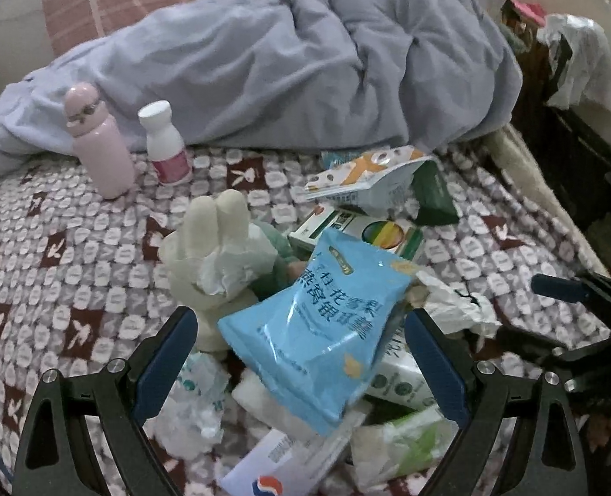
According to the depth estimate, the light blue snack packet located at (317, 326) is 13.4 centimeters from the camera.
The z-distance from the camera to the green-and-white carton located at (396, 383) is 14.3 centimeters.
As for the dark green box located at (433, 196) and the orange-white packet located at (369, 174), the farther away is the dark green box.
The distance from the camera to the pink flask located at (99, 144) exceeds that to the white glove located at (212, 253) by 9.1 centimeters.
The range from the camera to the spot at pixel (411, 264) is 18.0 centimeters.
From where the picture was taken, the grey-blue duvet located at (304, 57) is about 23.8 centimeters away.
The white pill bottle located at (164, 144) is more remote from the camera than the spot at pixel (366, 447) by 14.5 centimeters.
